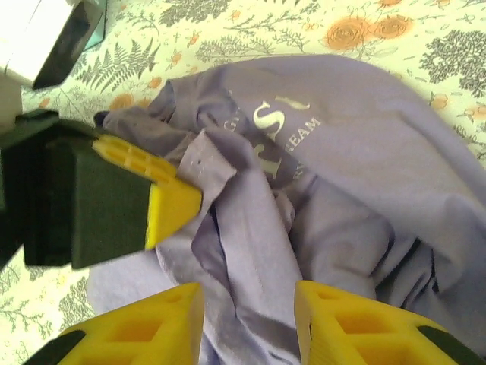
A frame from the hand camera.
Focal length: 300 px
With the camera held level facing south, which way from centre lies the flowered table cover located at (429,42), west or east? west
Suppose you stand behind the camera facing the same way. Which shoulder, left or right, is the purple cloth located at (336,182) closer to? right
